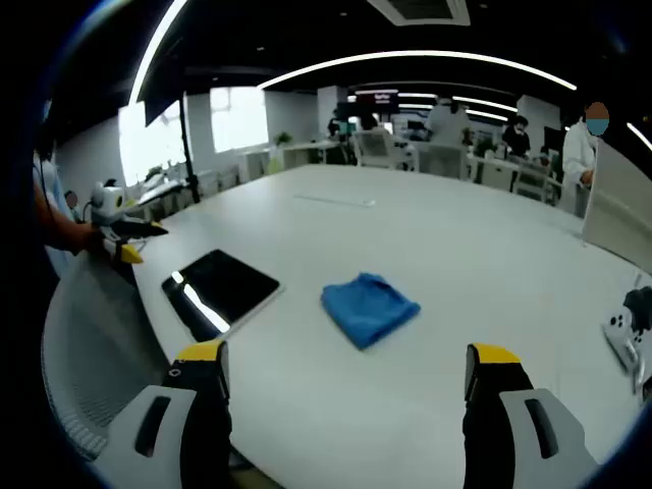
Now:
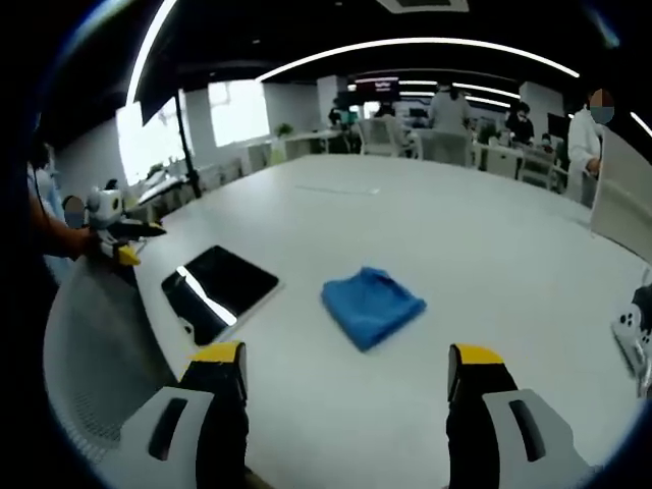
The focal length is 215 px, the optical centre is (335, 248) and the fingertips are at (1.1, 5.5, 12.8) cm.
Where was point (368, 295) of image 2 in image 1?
[366, 298]
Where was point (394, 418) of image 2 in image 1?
[391, 414]
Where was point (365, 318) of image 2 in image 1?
[363, 319]
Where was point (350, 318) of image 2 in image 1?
[349, 319]
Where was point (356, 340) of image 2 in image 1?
[354, 340]
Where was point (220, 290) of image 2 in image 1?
[220, 293]
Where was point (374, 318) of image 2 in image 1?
[371, 319]
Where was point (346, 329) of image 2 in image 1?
[345, 329]
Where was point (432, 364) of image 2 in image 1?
[429, 365]
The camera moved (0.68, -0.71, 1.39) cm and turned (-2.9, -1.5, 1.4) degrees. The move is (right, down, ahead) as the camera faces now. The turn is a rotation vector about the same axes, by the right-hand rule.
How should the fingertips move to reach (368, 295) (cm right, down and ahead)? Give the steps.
Match in image 1: (366, 298)
Lens distortion: small
Corrected for the turn = (366, 298) rotated by (2.9, 1.5, -1.4) degrees = (372, 286)
Parallax in y = 286 - 295 = -9 px, too small to triangulate
Estimated depth ~ 25.4 cm
Right of the camera = (x - centre x) * depth / focal length = (368 - 335) * 25.4 / 215 = 3.9 cm
Down from the camera = (y - centre y) * depth / focal length = (295 - 248) * 25.4 / 215 = 5.6 cm
Offset = (right, down, depth) - fingertips = (3.9, 5.6, 25.4) - (1.1, 5.5, 12.8) = (2.8, 0.1, 12.6) cm
Would closing now pinch that exact spot? no
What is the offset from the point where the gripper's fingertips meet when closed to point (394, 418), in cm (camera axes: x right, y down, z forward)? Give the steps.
Match in image 1: (391, 414)
Lens distortion: too large to triangulate
Estimated depth ~ 14.1 cm
Right of the camera ~ 5.2 cm
Down from the camera ~ 15.0 cm
Offset = (right, down, depth) - fingertips = (5.2, 15.0, 14.1) - (1.1, 5.5, 12.8) = (4.1, 9.5, 1.3) cm
Would closing now pinch that exact spot? no
